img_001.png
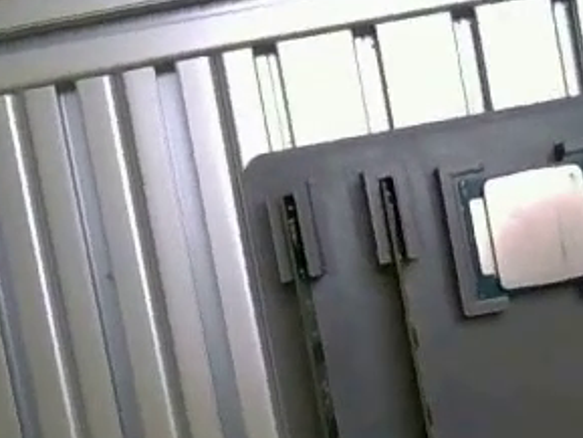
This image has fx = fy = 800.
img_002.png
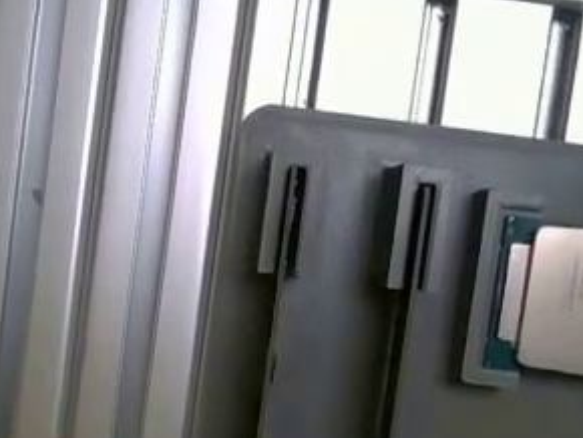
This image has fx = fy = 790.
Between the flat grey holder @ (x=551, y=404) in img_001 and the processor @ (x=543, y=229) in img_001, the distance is three inches.
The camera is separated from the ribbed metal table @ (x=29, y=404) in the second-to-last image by twelve inches.
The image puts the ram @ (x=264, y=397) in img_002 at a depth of nine inches.
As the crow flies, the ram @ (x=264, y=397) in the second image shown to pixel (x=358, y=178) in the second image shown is three inches.
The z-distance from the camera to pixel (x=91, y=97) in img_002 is ten inches.
